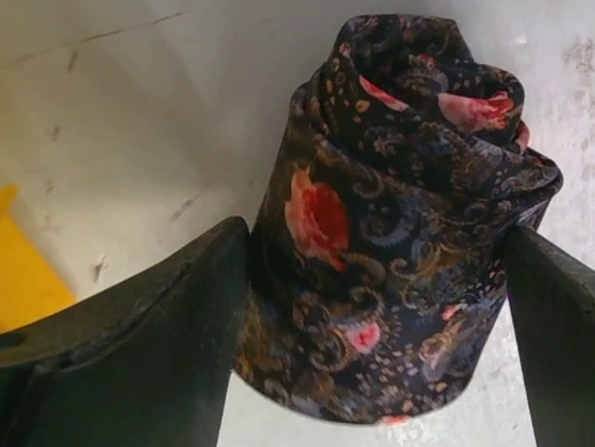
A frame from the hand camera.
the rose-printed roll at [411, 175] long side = 10.1cm
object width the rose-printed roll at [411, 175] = 6.1cm
